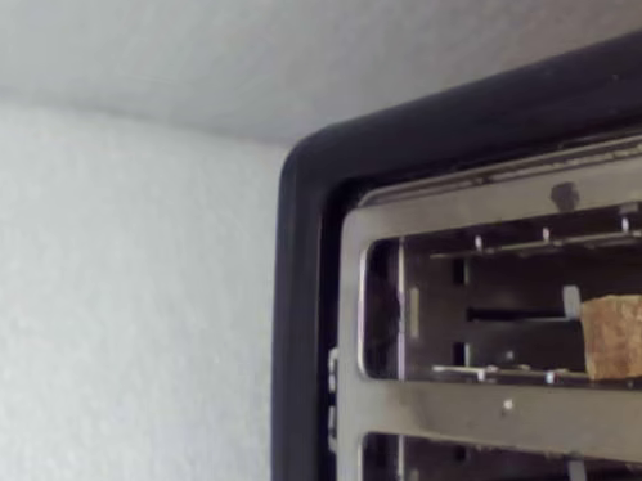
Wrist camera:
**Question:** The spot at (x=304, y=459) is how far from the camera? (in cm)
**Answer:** 39.2 cm

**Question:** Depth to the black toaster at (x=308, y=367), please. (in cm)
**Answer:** 39.4 cm

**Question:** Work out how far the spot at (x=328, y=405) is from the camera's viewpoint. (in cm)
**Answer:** 39.1 cm

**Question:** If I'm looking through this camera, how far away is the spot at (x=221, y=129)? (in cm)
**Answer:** 59.5 cm

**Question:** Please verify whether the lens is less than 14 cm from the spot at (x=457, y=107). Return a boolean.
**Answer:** False

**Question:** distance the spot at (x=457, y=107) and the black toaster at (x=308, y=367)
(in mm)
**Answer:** 124 mm

